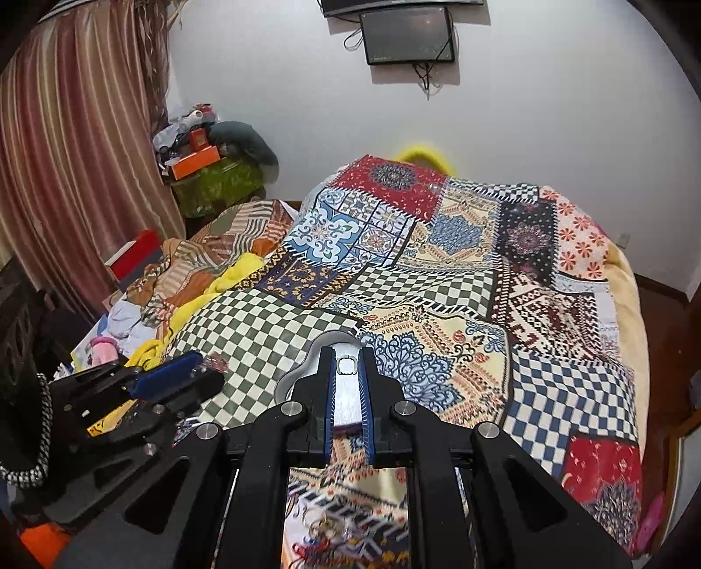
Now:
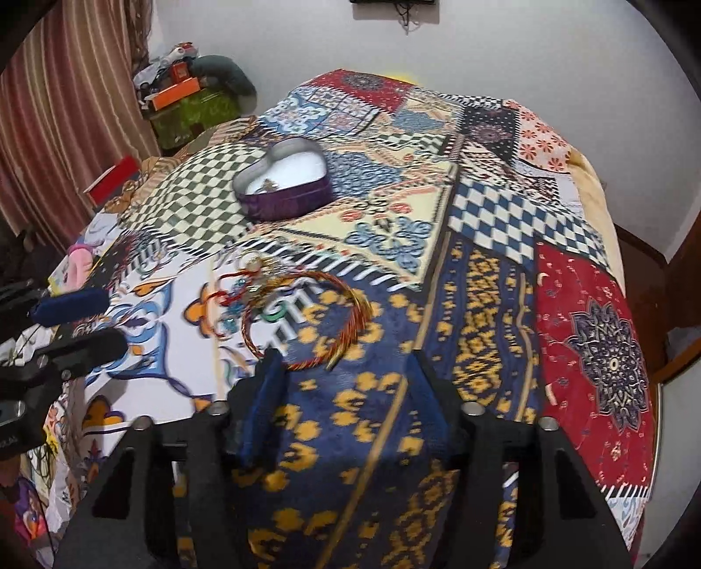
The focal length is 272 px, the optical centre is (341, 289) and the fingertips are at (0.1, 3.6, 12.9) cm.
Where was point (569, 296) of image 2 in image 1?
[586, 488]
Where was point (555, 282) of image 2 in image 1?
[577, 479]
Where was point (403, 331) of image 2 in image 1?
out of view
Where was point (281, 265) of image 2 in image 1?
[344, 526]
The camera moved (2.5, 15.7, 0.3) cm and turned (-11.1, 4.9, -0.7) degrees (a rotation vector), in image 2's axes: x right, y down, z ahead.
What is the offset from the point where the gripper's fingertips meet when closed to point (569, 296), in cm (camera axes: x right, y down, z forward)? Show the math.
Match in image 1: (586, 488)
Lens distortion: too large to triangulate
Estimated depth ≈ 16.9 cm
Right of the camera ≈ 19.2 cm
Down from the camera ≈ 0.6 cm
From the fingertips = (right, down, depth) − fingertips = (19.2, 0.6, 16.9) − (0.1, 3.6, 12.9) = (19.1, -3.0, 4.0) cm
If I closed now, would that point be between the fingertips? no
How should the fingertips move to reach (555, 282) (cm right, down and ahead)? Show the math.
Match in image 1: (577, 479)
Lens distortion: too large to triangulate
Estimated depth ≈ 17.7 cm
Right of the camera ≈ 18.2 cm
Down from the camera ≈ -0.6 cm
From the fingertips = (right, down, depth) − fingertips = (18.2, -0.6, 17.7) − (0.1, 3.6, 12.9) = (18.1, -4.2, 4.8) cm
If I closed now, would that point be between the fingertips? no
